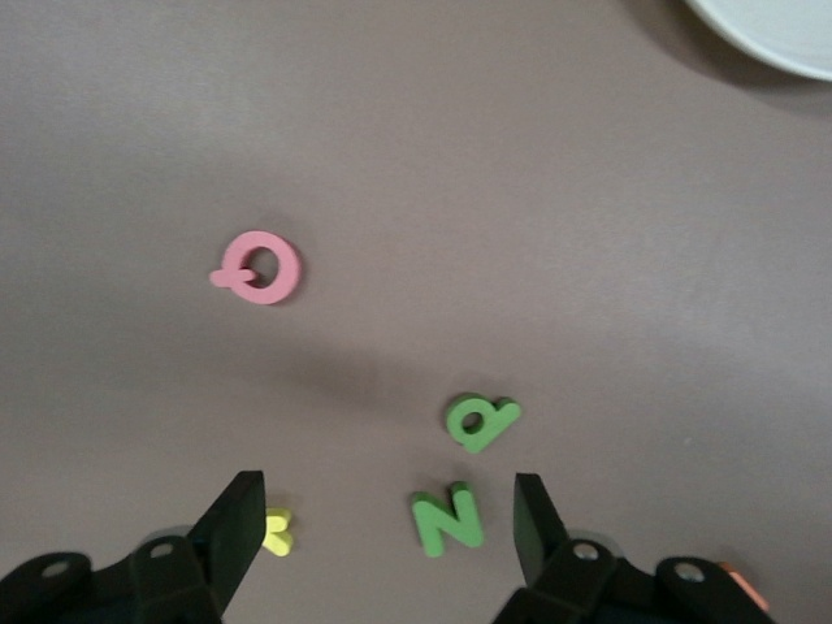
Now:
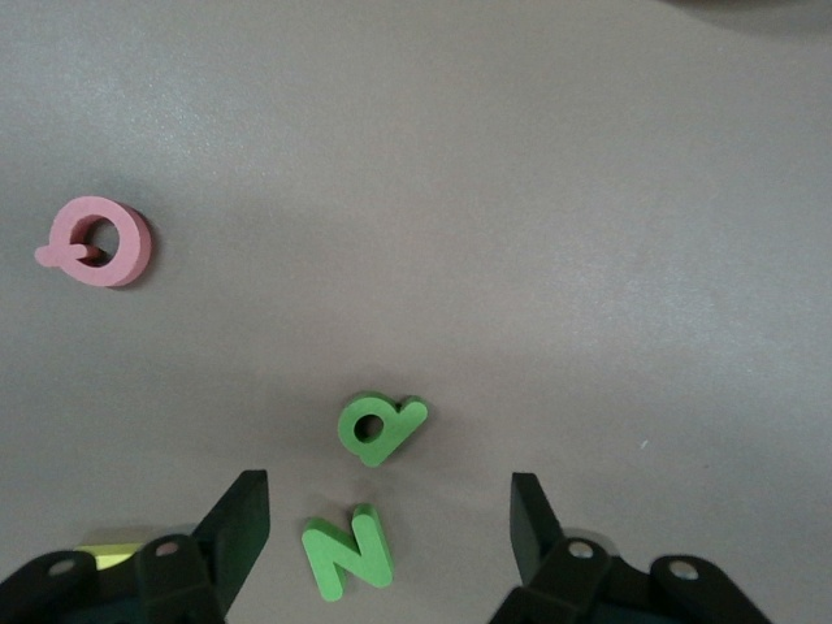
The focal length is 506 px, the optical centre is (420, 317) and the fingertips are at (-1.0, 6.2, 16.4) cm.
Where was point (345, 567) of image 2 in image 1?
[446, 531]
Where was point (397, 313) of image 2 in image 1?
[497, 331]
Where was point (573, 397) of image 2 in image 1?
[634, 402]
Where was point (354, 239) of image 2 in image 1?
[464, 270]
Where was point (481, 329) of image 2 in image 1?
[564, 346]
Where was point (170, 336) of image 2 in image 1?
[312, 344]
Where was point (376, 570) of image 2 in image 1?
[470, 533]
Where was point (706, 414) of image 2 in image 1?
[738, 418]
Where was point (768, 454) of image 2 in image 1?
[786, 451]
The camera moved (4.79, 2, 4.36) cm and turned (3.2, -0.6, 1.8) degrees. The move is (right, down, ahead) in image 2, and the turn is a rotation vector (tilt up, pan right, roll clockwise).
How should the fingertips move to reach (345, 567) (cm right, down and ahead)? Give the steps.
In image 1: (446, 531)
Lens distortion: small
With the camera's turn undone = (446, 531) rotated by (-3.2, 0.6, -1.8) degrees = (459, 564)
Parallax in x = 459 − 345 = 114 px
Pixels from centre = 459 − 420 = 39 px
Depth = (focal length × move right − pixels from centre × move ahead) ÷ parallax = (506 × 4.79 − 39 × 4.36) ÷ 114 = (2423.74 − 170.04) ÷ 114 = 2253.7 ÷ 114 = 19.8 cm
Right of the camera = (x − centre x) × depth ÷ focal length = (345 − 420) × 19.8 ÷ 506 = -2.9 cm
Down from the camera = (y − centre y) × depth ÷ focal length = (567 − 317) × 19.8 ÷ 506 = 9.8 cm
From the fingertips = (right, down, depth) − fingertips = (-2.9, 9.8, 19.8) − (-1.0, 6.2, 16.4) = (-1.9, 3.6, 3.4) cm
Is that point where the fingertips would close? no
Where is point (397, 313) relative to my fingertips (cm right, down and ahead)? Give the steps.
In image 1: (497, 331)
Lens distortion: small
With the camera's turn undone = (497, 331) rotated by (-3.2, 0.6, -1.8) degrees = (504, 357)
Parallax in x = 504 − 397 = 107 px
Pixels from centre = 504 − 420 = 84 px
Depth = (focal length × move right − pixels from centre × move ahead) ÷ parallax = (506 × 4.79 − 84 × 4.36) ÷ 107 = (2423.74 − 366.24) ÷ 107 = 2057.5 ÷ 107 = 19.2 cm
Right of the camera = (x − centre x) × depth ÷ focal length = (397 − 420) × 19.2 ÷ 506 = -0.9 cm
Down from the camera = (y − centre y) × depth ÷ focal length = (313 − 317) × 19.2 ÷ 506 = -0.2 cm
From the fingertips = (right, down, depth) − fingertips = (-0.9, -0.2, 19.2) − (-1.0, 6.2, 16.4) = (0.1, -6.4, 2.8) cm
Is that point where the fingertips would close? no
